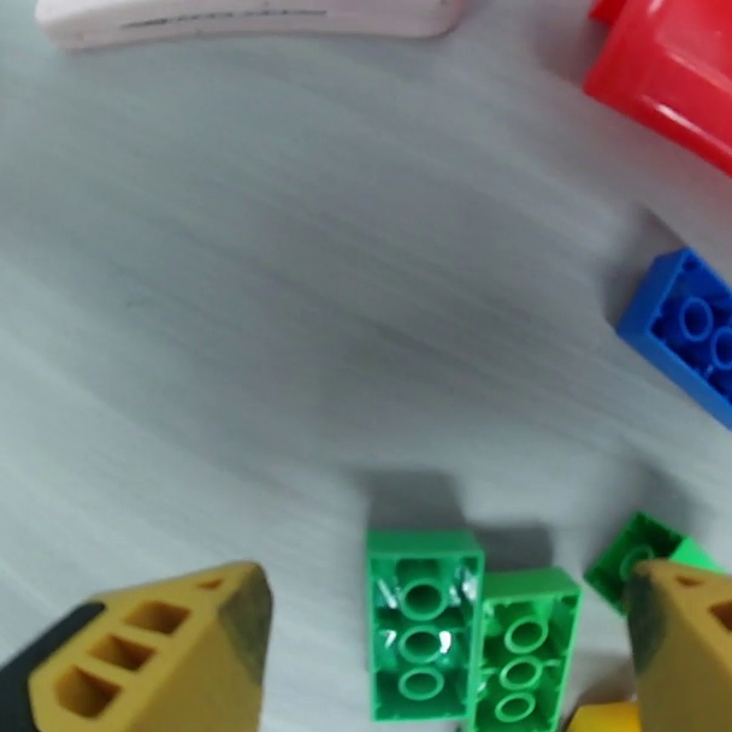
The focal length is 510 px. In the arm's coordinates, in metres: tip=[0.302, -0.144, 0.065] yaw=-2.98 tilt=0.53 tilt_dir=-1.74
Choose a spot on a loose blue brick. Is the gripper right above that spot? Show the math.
Loose blue brick: at (704, 344)
Spot straight below the gripper: (409, 513)
Gap right in the image ≈ 0.090 m
Gap up in the image ≈ 0.051 m
Image right, in the arm's axes = (cos(yaw), sin(yaw)) = (cos(-2.98), sin(-2.98)) = (-0.987, -0.161)
Image up, in the arm's axes = (-sin(yaw), cos(yaw)) = (0.161, -0.987)
Move = gap right × image right + gap up × image up = 0.090 × (-0.987, -0.161) + 0.051 × (0.161, -0.987) = (-0.081, -0.065) m
Target = tip + move = (0.302, -0.144) + (-0.081, -0.065) = (0.221, -0.209) m
Length of the move = √((-0.081)² + (-0.065)²) = 0.104 m
Lined up (within 0.02 m)? 0.104 ≥ 0.02, so no
